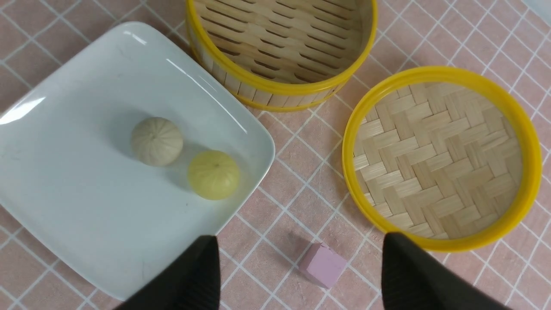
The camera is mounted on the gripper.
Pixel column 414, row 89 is 1.3 inches above the table.
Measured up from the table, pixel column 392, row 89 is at 1.0 inches.
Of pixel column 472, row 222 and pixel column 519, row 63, pixel column 472, row 222 is higher.
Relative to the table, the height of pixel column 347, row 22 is 1.3 inches.
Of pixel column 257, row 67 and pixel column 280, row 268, pixel column 280, row 268 is lower.
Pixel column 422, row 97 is 1.3 inches above the table.
